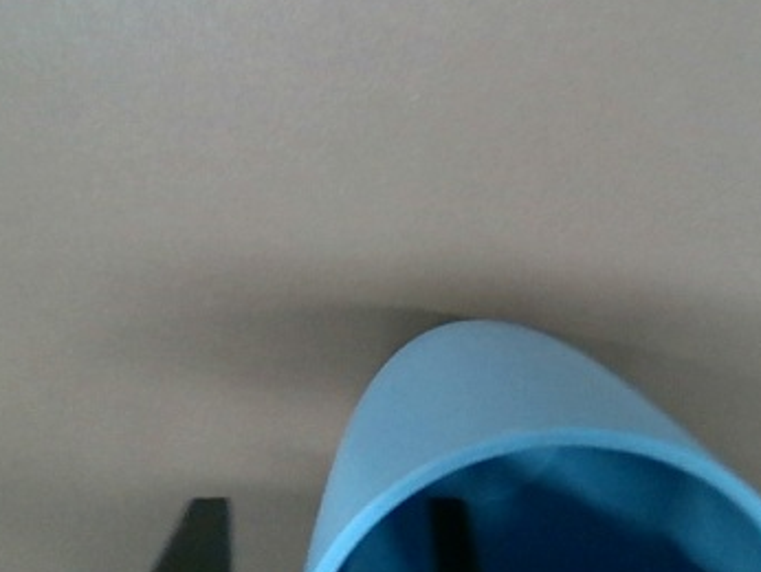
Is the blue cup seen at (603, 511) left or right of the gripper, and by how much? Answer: 0.062 m to the right
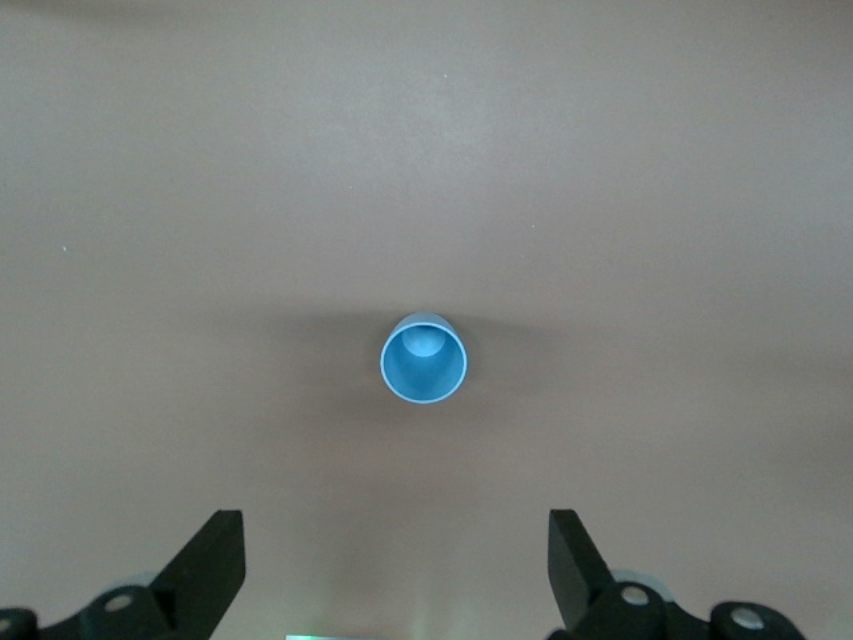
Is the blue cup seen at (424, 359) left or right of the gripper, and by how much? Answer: 0.003 m to the right
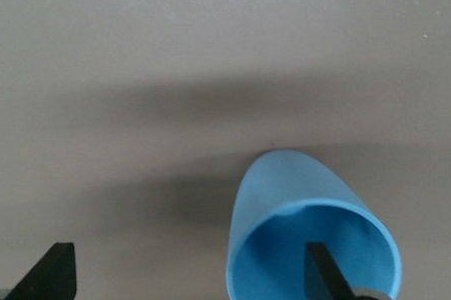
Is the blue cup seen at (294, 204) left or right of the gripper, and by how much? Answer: 0.048 m to the right
